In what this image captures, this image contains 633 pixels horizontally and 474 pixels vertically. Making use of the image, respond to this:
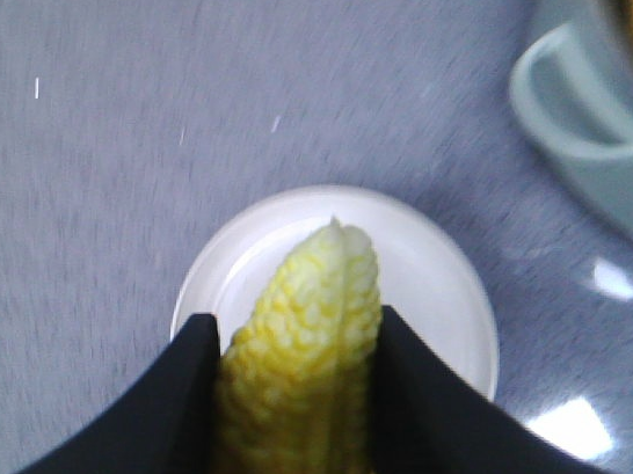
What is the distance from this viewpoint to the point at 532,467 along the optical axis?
0.224 ft

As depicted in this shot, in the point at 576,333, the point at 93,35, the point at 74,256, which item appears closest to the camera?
the point at 576,333

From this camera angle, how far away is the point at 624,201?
310 millimetres

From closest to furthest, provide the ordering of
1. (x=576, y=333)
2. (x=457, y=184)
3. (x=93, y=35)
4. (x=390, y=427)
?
(x=390, y=427) < (x=576, y=333) < (x=457, y=184) < (x=93, y=35)

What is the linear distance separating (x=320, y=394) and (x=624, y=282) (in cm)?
33.5

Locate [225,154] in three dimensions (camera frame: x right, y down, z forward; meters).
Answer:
(-0.068, -0.061, 0.424)

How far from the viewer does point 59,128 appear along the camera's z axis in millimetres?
459

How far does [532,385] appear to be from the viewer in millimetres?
359

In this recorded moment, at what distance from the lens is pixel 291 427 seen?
0.292 ft

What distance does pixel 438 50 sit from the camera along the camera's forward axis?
416mm

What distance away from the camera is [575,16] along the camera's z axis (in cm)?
26.3

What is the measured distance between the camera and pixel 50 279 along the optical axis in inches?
16.84

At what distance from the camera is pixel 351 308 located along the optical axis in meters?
0.102

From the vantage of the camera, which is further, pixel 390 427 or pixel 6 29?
pixel 6 29

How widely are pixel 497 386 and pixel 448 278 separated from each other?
0.233 ft

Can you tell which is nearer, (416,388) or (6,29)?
(416,388)

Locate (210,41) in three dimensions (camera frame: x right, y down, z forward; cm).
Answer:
(-8.6, -15.8, 45.4)

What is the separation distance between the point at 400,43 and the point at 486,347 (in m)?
0.224

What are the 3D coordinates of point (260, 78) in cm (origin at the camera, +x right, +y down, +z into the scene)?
(-4.3, -12.3, 43.6)

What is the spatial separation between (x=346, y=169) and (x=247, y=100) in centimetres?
9.9

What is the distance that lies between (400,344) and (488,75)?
34.9cm

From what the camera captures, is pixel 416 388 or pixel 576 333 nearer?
pixel 416 388

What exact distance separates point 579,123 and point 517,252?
0.373 ft
